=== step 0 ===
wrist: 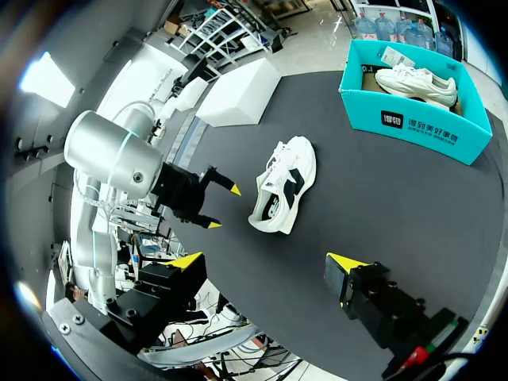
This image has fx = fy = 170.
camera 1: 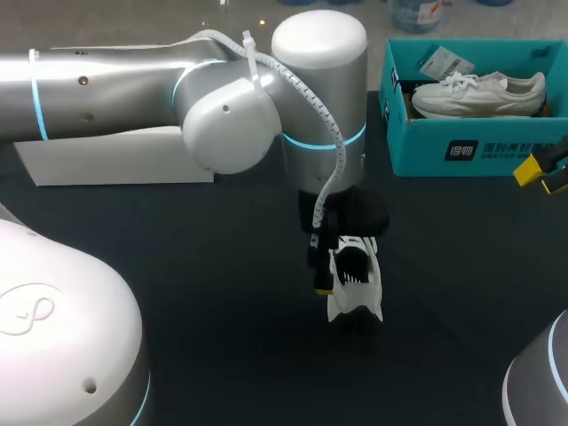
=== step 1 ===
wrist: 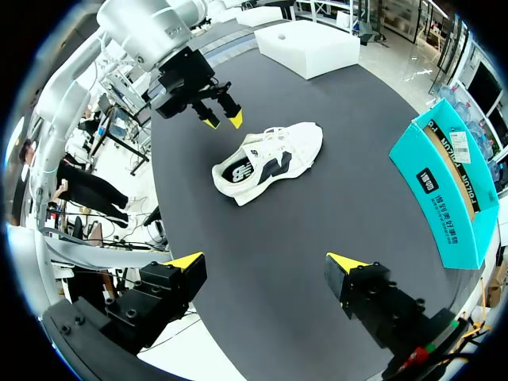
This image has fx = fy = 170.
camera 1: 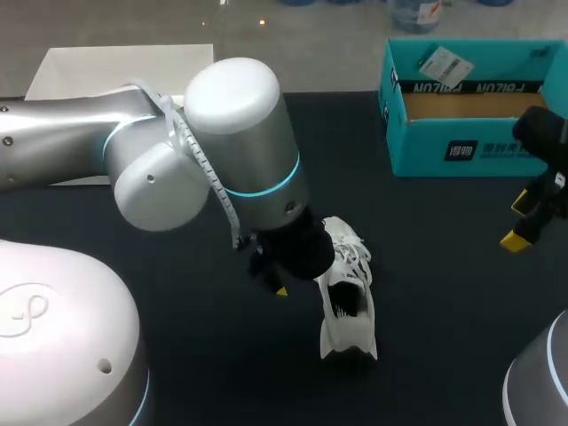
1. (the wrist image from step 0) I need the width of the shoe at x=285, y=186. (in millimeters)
127 mm.
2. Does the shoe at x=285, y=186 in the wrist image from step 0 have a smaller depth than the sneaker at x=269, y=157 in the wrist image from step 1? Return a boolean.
False
